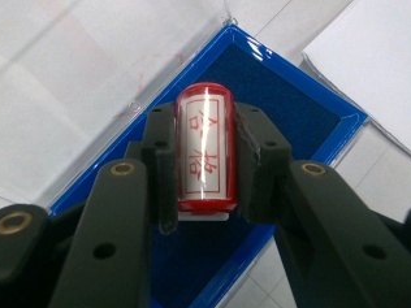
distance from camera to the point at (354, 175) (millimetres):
145
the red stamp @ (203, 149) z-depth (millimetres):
102
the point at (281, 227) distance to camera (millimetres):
87
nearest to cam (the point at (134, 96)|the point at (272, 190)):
point at (272, 190)
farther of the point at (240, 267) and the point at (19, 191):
point at (19, 191)
